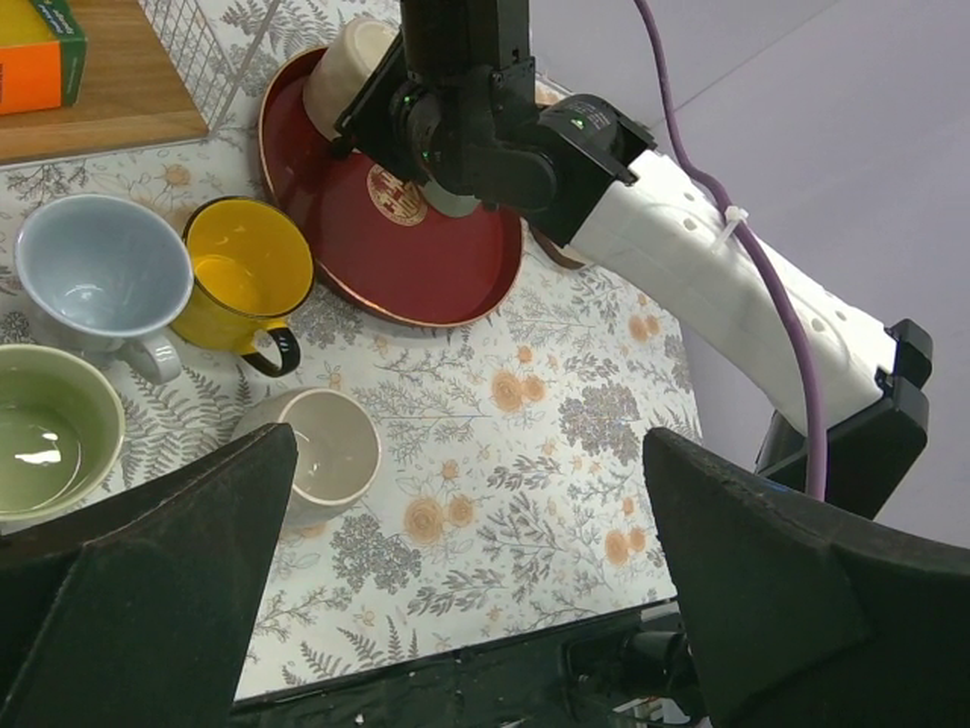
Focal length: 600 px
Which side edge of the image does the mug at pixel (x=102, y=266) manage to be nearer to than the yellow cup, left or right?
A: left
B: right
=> A
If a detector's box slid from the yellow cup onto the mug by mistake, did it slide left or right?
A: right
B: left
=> B
